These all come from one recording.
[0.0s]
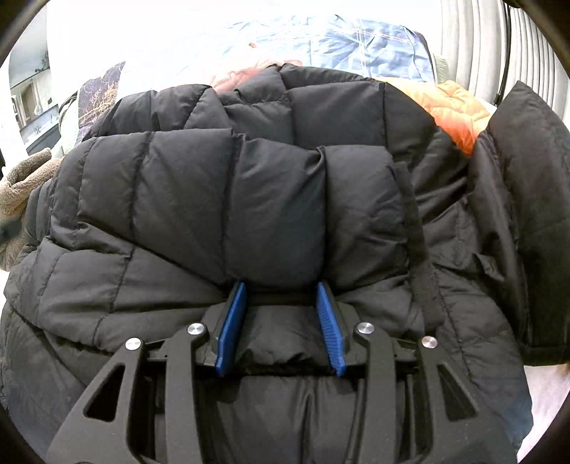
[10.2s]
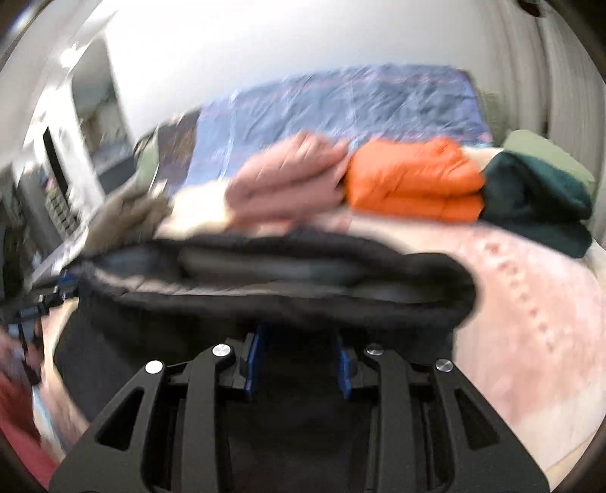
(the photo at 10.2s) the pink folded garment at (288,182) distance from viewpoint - 39 centimeters.
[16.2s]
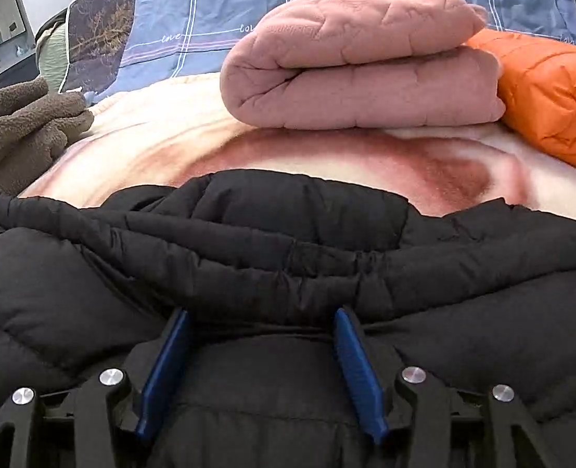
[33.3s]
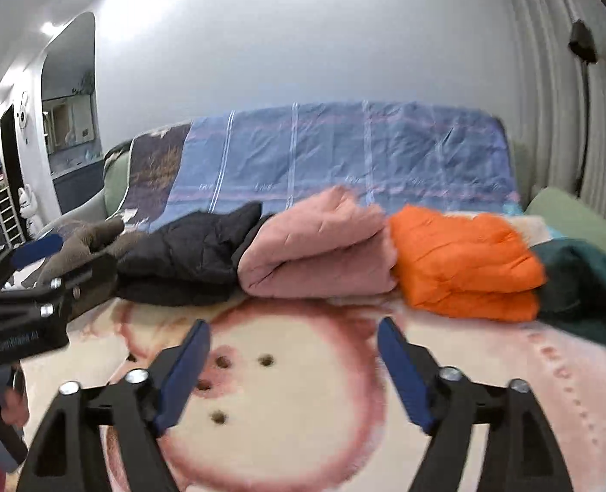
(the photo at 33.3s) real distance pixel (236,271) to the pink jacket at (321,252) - 14 centimeters.
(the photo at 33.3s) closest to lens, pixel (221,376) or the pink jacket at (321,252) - Pixel (221,376).
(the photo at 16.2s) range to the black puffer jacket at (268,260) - 12 centimeters.
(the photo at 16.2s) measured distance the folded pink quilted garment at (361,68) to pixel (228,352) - 21 centimeters.
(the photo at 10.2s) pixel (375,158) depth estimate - 36 centimeters.
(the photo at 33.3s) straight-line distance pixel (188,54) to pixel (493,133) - 169 centimeters.
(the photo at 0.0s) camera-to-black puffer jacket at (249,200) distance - 10 centimeters.
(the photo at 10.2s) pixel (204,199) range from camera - 82 centimeters.
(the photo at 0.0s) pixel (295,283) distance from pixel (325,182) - 5 centimeters.
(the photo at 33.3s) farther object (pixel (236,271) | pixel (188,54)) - Pixel (188,54).
